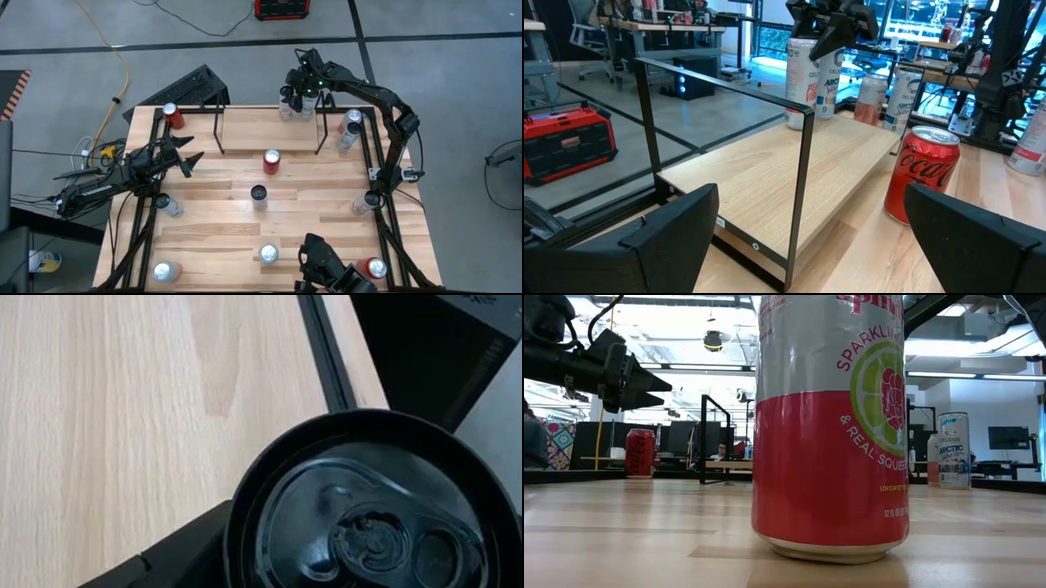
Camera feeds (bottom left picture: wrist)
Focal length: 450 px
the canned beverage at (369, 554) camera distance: 7.0 cm
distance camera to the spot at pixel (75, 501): 25.0 cm
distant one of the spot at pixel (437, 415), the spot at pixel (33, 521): the spot at pixel (437, 415)
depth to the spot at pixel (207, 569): 8.1 cm
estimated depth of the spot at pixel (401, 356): 86.1 cm
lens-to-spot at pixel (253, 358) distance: 28.0 cm
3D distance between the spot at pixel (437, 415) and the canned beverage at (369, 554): 92.8 cm
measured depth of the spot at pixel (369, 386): 28.7 cm
